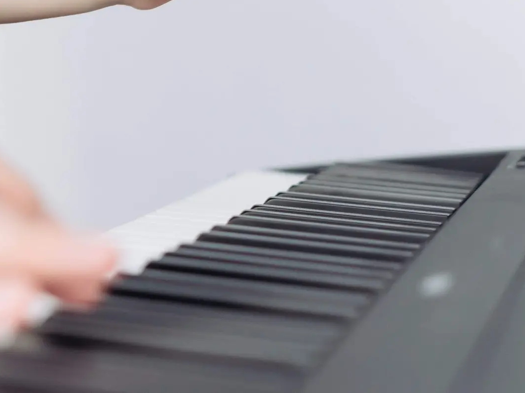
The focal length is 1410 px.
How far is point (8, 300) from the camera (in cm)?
39.0
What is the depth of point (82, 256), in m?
0.404
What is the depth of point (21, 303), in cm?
39.0
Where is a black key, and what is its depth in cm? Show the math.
Position in the image: (189, 340)
Edge pixels: (43, 325), (320, 354)
Size in pixels = √((320 - 43)² + (354 - 325)²) = 279 px
Actual size ≈ 9.0 cm
Distance = focal length × actual size / size in pixels = 1410 × 9.0 / 279 = 45.5 cm
